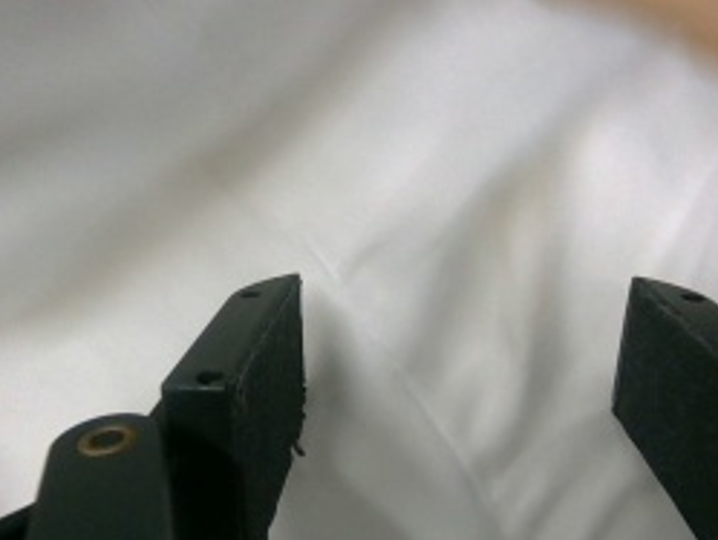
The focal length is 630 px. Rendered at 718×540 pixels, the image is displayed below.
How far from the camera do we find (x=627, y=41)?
20.1 centimetres

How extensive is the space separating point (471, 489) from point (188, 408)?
90 mm

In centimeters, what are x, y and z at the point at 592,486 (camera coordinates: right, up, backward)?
(5.3, -4.9, -13.7)

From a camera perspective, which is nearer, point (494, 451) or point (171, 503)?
point (171, 503)

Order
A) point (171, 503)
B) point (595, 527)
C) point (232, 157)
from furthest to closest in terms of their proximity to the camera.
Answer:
point (232, 157) → point (595, 527) → point (171, 503)

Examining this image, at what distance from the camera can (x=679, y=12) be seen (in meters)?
0.208

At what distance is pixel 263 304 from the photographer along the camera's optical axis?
0.313ft

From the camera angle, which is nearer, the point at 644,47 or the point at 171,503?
the point at 171,503

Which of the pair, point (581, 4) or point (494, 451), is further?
point (581, 4)

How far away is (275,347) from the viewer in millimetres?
91

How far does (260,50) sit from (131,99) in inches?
1.84

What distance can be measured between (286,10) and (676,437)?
20.3 cm

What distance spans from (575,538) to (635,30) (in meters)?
0.161

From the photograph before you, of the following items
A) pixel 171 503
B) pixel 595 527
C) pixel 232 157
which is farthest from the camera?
pixel 232 157

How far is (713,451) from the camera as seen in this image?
7.4 centimetres

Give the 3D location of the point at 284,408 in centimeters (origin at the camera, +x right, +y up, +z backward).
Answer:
(-1.1, -2.1, -9.6)

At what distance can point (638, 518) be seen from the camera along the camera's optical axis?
131mm

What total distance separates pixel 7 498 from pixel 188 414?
109 millimetres

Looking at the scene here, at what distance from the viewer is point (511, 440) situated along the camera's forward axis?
0.144 metres

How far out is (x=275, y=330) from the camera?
3.57 inches

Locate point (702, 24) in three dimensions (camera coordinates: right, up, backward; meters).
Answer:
(0.113, 0.081, -0.202)

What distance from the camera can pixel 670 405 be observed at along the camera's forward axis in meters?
0.086

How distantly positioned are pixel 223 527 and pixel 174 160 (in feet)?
0.484
